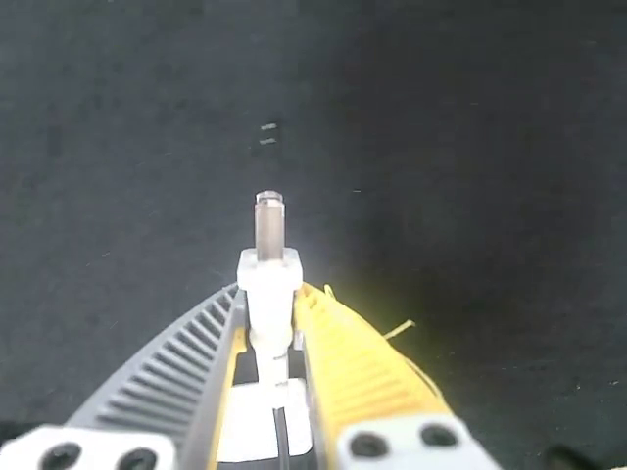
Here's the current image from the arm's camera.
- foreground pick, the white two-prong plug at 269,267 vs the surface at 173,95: the white two-prong plug at 269,267
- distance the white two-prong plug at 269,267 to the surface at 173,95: 0.09 meters
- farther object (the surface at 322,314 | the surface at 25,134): the surface at 25,134
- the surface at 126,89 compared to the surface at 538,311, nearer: the surface at 126,89
